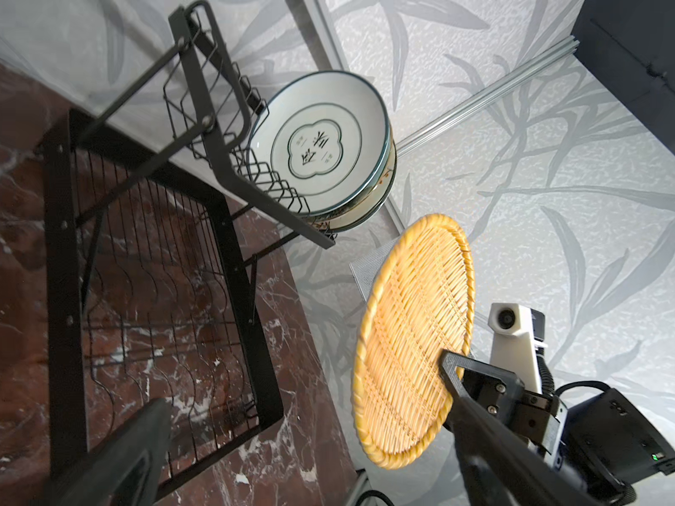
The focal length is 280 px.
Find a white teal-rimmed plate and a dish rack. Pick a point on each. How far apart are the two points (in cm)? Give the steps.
White teal-rimmed plate: at (322, 135), depth ~ 39.7 cm
Dish rack: at (156, 327), depth ~ 39.6 cm
Offset across the image ~ 34.2 cm
Depth offset = 39.7 - 39.6 = 0.1 cm
Total distance = sqrt(offset across the image**2 + depth offset**2) = sqrt(34.2**2 + 0.1**2) = 34.2 cm
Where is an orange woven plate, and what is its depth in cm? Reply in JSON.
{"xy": [418, 318], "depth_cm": 22.8}
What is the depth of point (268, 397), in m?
0.462
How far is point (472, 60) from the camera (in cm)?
70.4
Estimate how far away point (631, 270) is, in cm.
62.8
